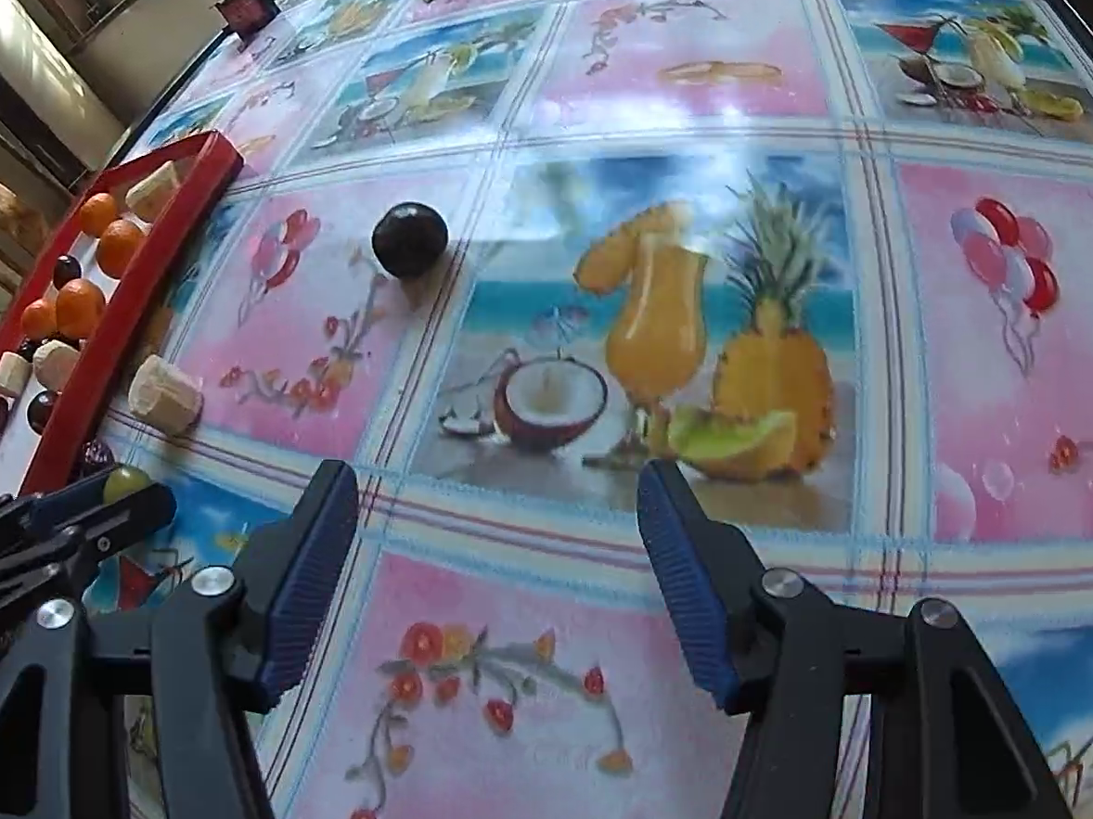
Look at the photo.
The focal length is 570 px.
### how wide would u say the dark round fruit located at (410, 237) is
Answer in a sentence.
The width of the dark round fruit located at (410, 237) is 1.1 in.

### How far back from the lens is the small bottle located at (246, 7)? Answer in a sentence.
The small bottle located at (246, 7) sits 20.0 in from the camera.

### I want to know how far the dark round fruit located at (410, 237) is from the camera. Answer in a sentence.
In camera coordinates, the dark round fruit located at (410, 237) has a depth of 7.7 in.

